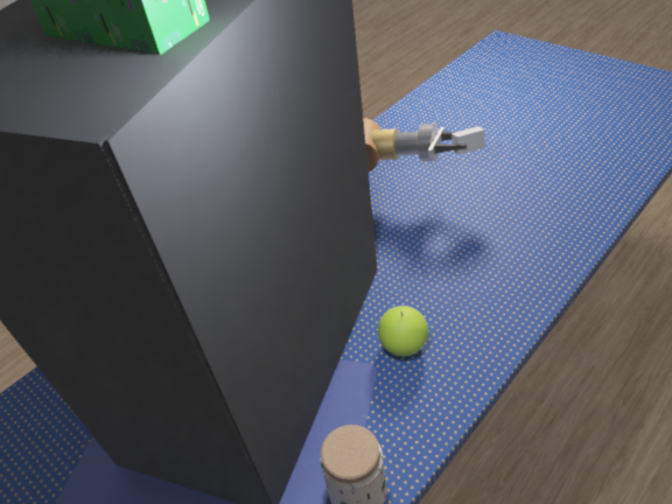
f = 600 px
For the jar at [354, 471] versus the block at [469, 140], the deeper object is the block.
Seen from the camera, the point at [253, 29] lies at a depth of 53.2 cm.
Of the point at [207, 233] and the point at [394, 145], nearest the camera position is the point at [207, 233].
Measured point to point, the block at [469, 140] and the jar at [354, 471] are 63.8 cm apart.
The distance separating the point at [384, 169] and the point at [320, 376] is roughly 57.2 cm.
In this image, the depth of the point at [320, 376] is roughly 85.8 cm.
